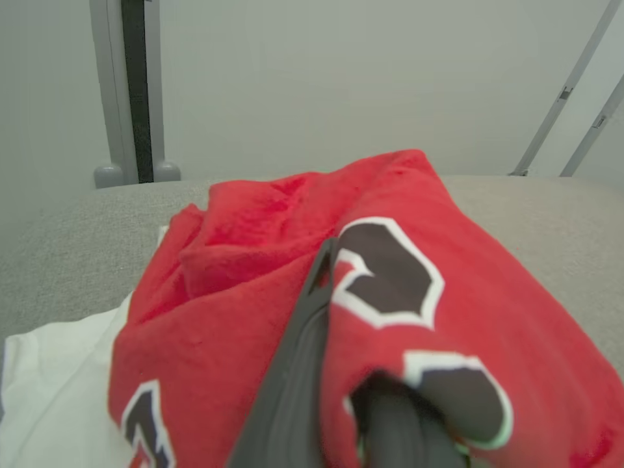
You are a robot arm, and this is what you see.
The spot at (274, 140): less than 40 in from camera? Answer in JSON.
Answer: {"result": true}
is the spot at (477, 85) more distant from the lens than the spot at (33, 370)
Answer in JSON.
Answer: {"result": true}
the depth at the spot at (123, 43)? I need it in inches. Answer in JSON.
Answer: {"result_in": 16.7}
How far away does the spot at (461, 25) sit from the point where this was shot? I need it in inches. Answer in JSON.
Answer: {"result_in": 23.7}
